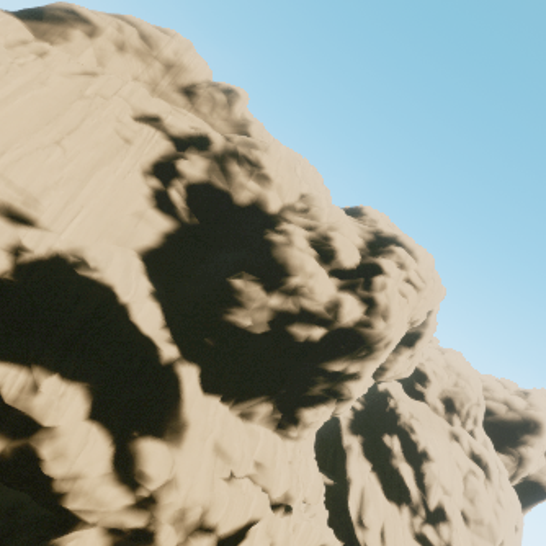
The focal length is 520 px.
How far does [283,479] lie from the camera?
29.4 metres

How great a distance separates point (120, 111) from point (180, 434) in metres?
21.0

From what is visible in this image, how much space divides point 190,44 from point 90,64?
7931 mm

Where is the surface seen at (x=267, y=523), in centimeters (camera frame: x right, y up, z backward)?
(-26, -1345, -2693)

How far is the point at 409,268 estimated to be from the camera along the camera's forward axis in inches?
1429

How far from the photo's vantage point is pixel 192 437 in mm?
27440

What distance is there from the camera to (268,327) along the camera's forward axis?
30551mm

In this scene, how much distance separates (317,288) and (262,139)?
1353 centimetres

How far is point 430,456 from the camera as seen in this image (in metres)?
48.7

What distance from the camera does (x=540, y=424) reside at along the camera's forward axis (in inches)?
2728

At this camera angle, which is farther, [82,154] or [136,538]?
[82,154]

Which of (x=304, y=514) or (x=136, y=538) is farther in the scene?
(x=304, y=514)

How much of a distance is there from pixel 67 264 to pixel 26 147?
20.4 ft

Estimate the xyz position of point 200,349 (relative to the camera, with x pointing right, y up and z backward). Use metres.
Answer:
(-3.79, -4.35, -29.66)

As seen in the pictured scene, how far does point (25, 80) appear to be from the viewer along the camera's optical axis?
32.4 metres

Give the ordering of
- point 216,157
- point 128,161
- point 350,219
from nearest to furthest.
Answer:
1. point 128,161
2. point 216,157
3. point 350,219

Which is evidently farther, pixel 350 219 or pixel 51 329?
pixel 350 219

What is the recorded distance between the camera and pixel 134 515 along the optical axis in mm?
24440

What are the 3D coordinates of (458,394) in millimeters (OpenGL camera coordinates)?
(22811, -14964, -60036)

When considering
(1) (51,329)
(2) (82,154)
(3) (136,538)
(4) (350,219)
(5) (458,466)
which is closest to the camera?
(3) (136,538)

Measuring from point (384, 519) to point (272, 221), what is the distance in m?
27.6

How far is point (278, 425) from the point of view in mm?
31449

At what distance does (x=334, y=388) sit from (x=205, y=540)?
1191 centimetres
